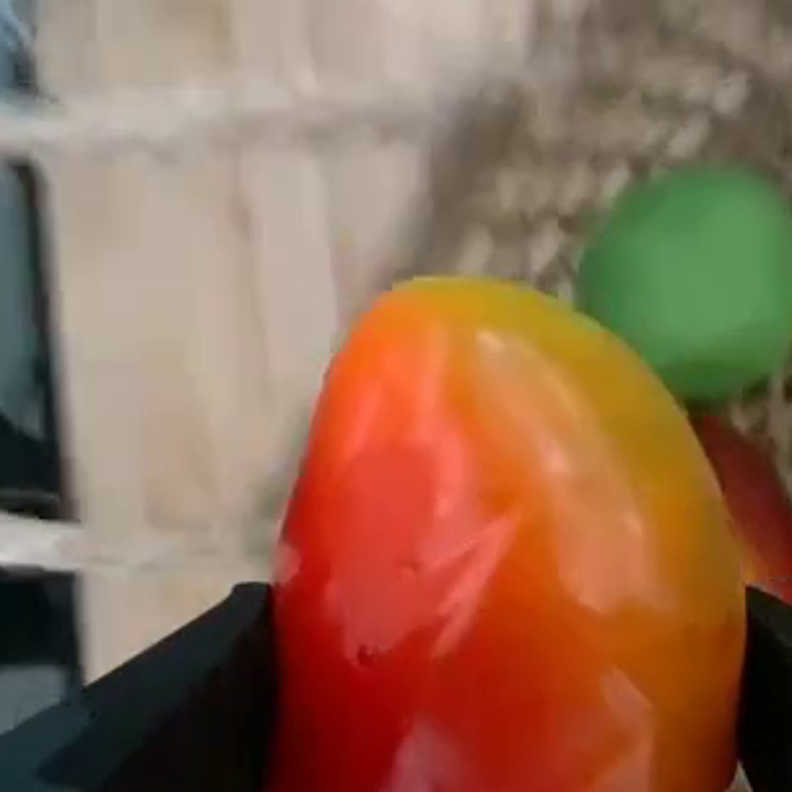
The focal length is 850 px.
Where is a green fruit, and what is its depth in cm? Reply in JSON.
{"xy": [697, 255], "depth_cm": 26.7}
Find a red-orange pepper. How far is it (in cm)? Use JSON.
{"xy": [512, 606], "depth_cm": 8.4}
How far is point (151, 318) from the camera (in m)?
0.462
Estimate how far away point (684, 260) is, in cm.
26.8
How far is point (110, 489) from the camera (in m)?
0.460
